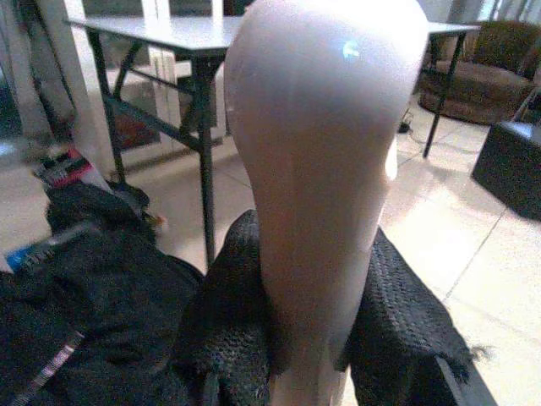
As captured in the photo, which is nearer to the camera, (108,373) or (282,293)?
(282,293)

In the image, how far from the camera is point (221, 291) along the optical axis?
61mm

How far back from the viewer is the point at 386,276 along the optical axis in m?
0.06

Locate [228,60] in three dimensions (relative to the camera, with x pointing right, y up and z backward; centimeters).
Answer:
(-0.8, 2.5, -6.0)

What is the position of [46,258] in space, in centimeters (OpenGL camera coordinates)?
(-54.0, -12.7, -82.4)

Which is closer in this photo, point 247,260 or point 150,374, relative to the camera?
point 247,260

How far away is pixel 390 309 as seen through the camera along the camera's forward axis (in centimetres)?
5.8

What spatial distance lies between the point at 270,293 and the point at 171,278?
2.541 feet

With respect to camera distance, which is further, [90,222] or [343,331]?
[90,222]

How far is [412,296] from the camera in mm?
60

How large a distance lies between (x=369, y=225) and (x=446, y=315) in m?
0.02

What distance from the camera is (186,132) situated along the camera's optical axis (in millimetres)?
848

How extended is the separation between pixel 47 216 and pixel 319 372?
1.10 meters

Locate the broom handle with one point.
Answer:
(325,168)

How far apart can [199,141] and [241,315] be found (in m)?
0.77

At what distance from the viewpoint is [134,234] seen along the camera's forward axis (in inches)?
36.81

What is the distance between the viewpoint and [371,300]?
61 mm

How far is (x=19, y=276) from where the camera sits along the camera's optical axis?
2.550 ft
